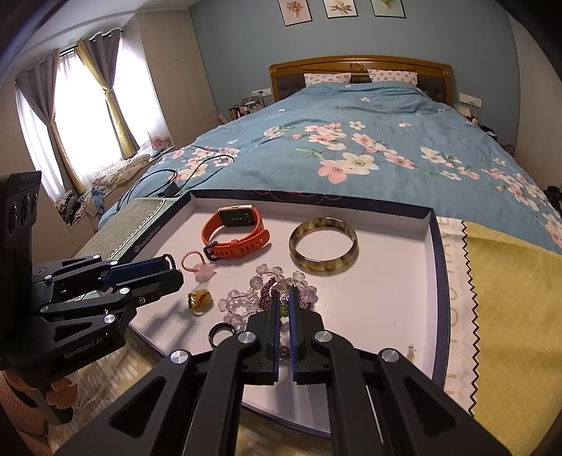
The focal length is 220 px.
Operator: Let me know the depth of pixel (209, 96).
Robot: 88.2 inches
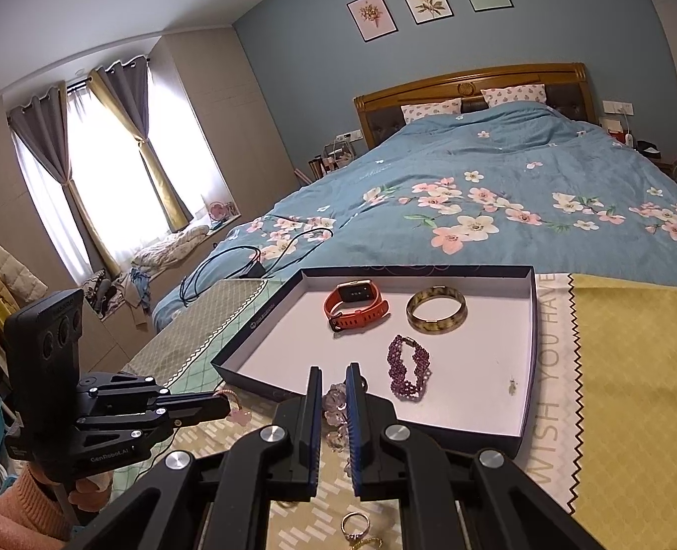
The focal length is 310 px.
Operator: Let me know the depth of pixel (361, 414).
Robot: 3.3 inches
